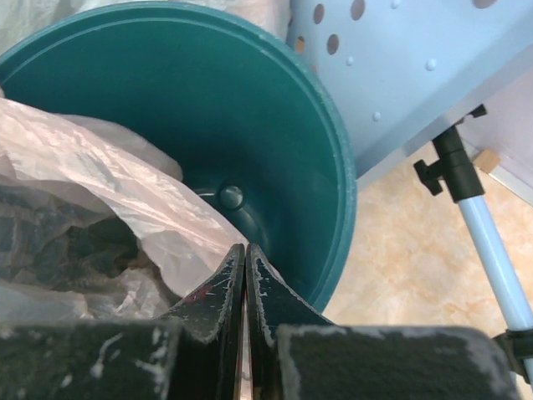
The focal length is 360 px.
If the photo were rotated 360 degrees, which side would the pale-pink trash bag @ [26, 182] end up on, right or left? left
If this photo were cut into a left photo and a right photo, which one, left or right, would the pale-blue stand @ [487, 241] mostly fit into? right
Would you need to add to the pale-blue stand @ [487, 241]'s x-coordinate to reach the centre's x? no
